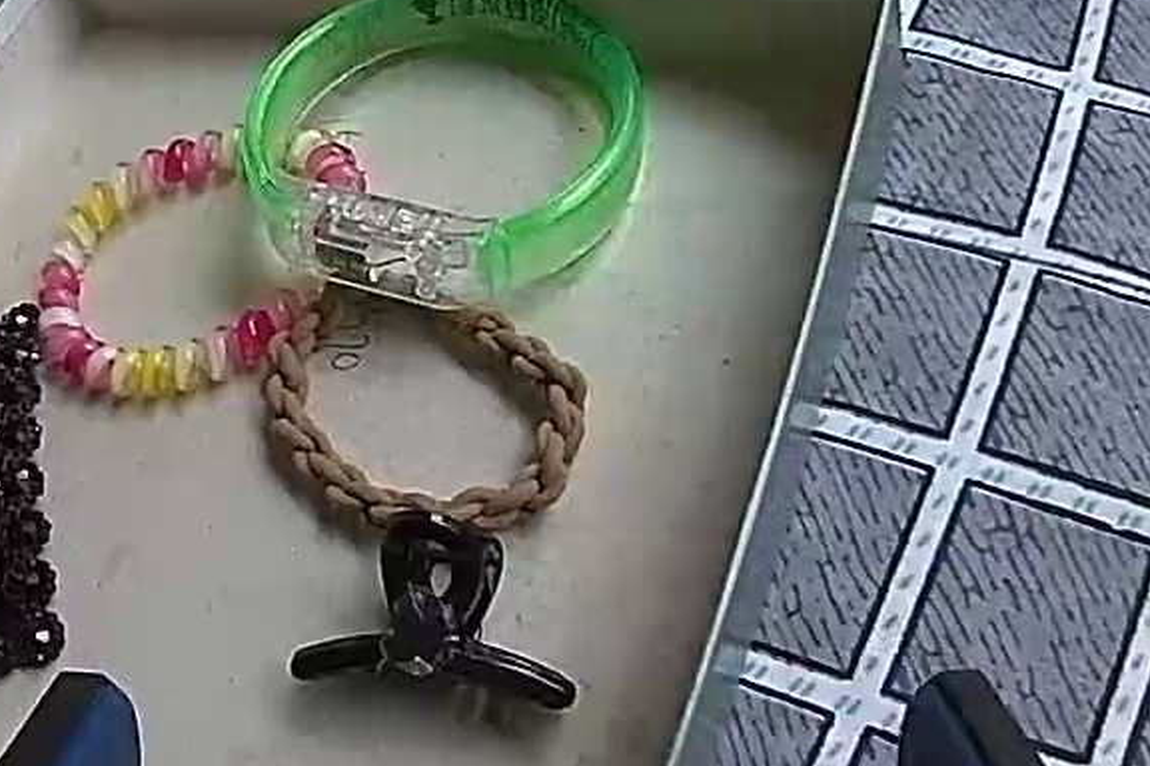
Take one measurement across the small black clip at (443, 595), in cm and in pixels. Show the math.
Actual size: about 2.4 cm
Edge pixels: (433, 676), (452, 524)
Size in the image = sqrt((452 - 433)^2 + (676 - 524)^2) = 153 px
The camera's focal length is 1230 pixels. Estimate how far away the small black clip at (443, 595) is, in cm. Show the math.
Depth = focal length * actual size / size in the image = 1230 * 2.4 / 153 = 19.3 cm
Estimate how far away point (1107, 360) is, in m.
0.191
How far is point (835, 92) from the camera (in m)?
0.219
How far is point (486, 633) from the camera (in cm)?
19.2
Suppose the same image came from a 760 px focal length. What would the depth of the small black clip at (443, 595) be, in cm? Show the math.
Depth = focal length * actual size / size in the image = 760 * 2.4 / 153 = 11.9 cm
